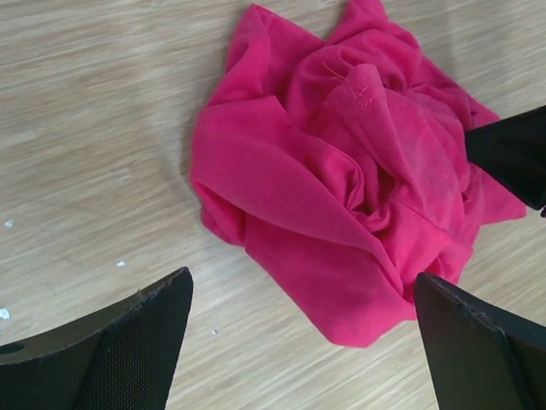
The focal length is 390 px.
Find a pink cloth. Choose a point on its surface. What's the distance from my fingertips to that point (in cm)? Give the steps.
Where the fingertips would meet: at (305, 277), depth: about 14.9 cm
Pink cloth: at (331, 169), depth: about 18.2 cm
Ahead = object depth - fingertip depth = 18.2 - 14.9 = 3.3 cm
Right of the fingertips: about 1.1 cm
Down from the fingertips: about -4.7 cm
Straight-line distance = sqrt(ahead^2 + right^2 + down^2) = sqrt(3.3^2 + 1.1^2 + (-4.7)^2) = 5.8 cm
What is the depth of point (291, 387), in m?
0.30
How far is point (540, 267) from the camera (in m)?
0.40
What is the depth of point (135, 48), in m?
0.21
